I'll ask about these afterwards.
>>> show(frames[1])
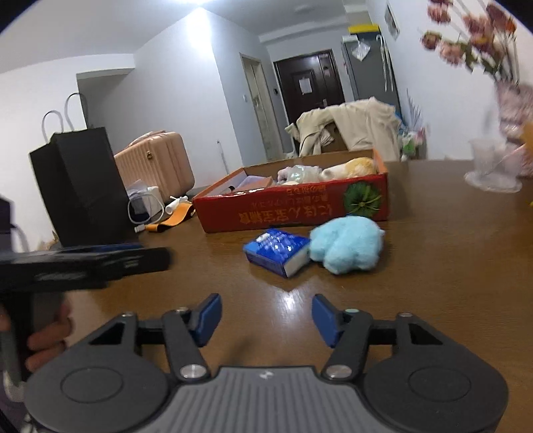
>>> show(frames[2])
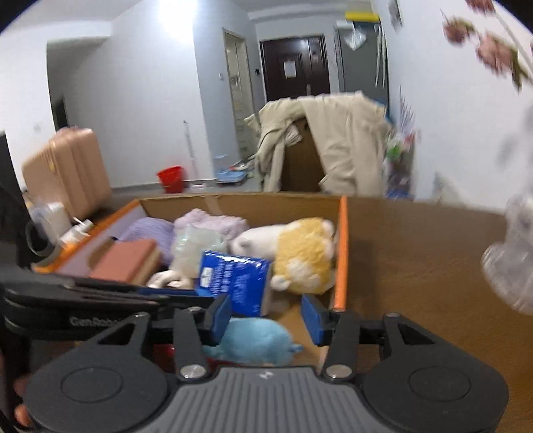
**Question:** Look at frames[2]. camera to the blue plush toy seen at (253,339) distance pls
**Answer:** 119 millimetres

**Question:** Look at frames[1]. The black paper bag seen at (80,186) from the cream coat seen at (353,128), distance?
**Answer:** 1119 millimetres

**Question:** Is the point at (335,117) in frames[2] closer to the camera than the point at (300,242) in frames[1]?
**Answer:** nope

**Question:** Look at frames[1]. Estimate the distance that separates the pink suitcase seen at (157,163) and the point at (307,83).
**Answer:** 4437 millimetres

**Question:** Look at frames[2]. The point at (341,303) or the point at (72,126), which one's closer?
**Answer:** the point at (341,303)

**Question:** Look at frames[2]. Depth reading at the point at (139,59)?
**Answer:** 2106 millimetres

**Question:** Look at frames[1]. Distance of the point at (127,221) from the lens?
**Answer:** 638 millimetres

